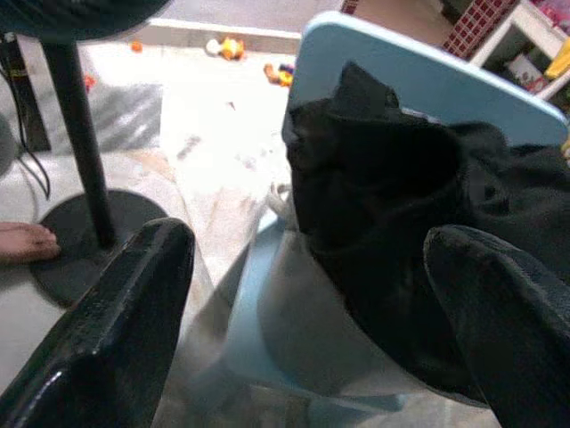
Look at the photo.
Say how far the cloth at (401, 224) is from pixel (456, 323).
(a) 12.0 centimetres (b) 7.3 centimetres
(a)
Say how far pixel (63, 340) is from pixel (567, 69).
(a) 193.4 centimetres (b) 90.1 centimetres
(a)
Say how far pixel (35, 259) is from pixel (103, 122).
(a) 27.6 centimetres (b) 41.8 centimetres
(b)
Say how far pixel (282, 61) is from pixel (47, 314).
(a) 109.8 centimetres (b) 51.3 centimetres (c) 23.9 centimetres (d) 235.1 centimetres
(a)
